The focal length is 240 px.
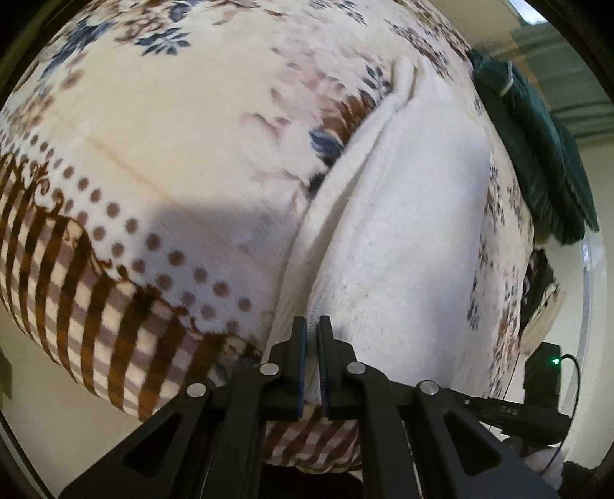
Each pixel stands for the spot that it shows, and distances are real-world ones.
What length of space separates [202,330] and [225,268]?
50mm

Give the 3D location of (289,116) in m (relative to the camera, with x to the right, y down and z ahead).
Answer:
(-0.018, -0.139, 0.195)

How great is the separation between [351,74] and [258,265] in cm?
27.5

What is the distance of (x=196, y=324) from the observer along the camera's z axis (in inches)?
6.23

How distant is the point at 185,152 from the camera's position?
5.94 inches

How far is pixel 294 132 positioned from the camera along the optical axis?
19.7 centimetres

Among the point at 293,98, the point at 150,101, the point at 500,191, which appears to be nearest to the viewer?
the point at 150,101

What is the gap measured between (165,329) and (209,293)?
0.045 metres

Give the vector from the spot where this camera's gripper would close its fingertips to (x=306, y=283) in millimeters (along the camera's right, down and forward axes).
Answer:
(-1, -19, 44)

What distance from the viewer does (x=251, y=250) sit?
0.179 metres

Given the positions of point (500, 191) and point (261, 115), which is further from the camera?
point (500, 191)

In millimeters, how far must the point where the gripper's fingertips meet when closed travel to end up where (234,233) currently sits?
90

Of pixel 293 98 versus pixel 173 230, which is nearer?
pixel 173 230

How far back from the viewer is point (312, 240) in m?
0.180

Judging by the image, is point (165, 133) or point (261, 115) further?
point (261, 115)

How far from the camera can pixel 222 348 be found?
16.8 cm

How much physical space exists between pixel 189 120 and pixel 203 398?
0.193m

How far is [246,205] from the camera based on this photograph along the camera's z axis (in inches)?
6.95

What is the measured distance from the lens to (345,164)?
195 mm

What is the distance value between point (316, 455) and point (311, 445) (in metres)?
0.024

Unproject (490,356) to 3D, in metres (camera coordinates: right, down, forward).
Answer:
(0.437, 0.225, 0.407)

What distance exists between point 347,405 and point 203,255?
141 mm

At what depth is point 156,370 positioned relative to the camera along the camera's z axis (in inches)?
5.50

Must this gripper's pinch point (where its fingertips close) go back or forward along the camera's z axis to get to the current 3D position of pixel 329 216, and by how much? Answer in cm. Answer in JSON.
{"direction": "forward", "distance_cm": 5.5}

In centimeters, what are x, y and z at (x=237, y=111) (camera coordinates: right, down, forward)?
(-6.2, -13.1, 17.0)

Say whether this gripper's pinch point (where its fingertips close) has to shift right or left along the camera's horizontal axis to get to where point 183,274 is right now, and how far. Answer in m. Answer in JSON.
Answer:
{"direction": "left", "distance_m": 0.090}

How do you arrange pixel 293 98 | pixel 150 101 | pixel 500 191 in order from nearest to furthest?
1. pixel 150 101
2. pixel 293 98
3. pixel 500 191
